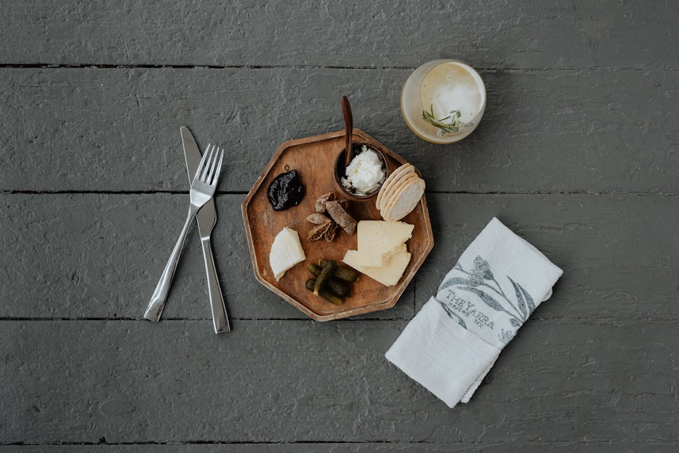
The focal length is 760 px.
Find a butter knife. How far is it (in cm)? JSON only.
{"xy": [206, 233], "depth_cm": 83.8}
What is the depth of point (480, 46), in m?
0.851
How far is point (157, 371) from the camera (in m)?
0.850
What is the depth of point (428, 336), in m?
0.836
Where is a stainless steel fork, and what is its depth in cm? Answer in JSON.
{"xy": [197, 202], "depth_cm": 84.0}
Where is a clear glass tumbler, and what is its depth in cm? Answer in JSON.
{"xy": [443, 100], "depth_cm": 79.5}
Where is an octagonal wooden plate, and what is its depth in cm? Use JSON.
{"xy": [295, 217], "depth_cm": 82.8}
